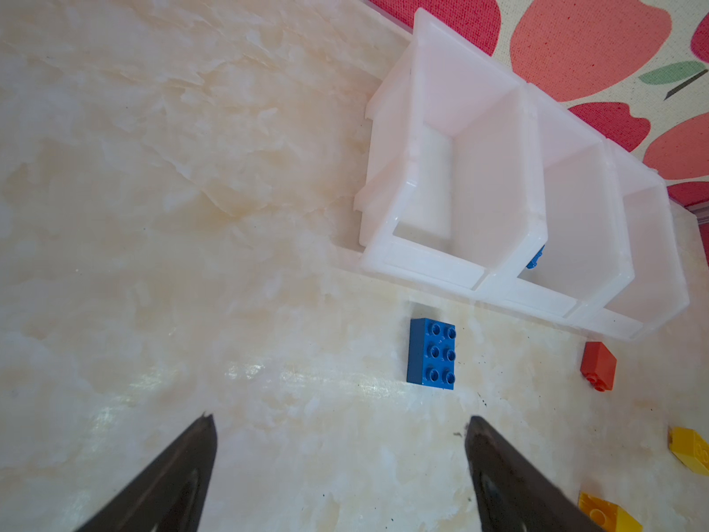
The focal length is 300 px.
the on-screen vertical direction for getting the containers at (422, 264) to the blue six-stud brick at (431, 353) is down
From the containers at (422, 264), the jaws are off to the left as seen in the photo.
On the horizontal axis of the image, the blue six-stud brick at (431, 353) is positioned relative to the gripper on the right.
